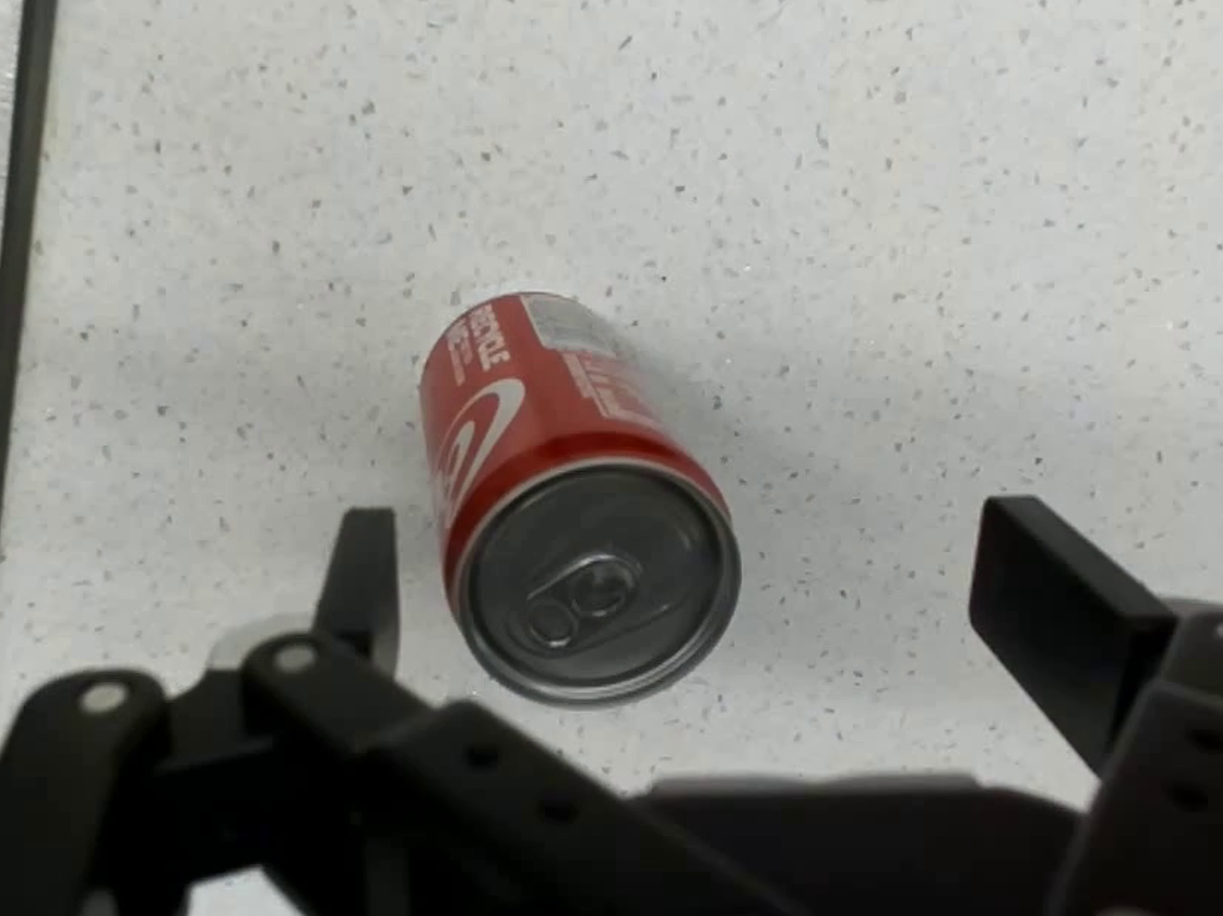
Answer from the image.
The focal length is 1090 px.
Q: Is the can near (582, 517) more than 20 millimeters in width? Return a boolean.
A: true
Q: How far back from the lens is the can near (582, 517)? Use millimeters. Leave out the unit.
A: 195
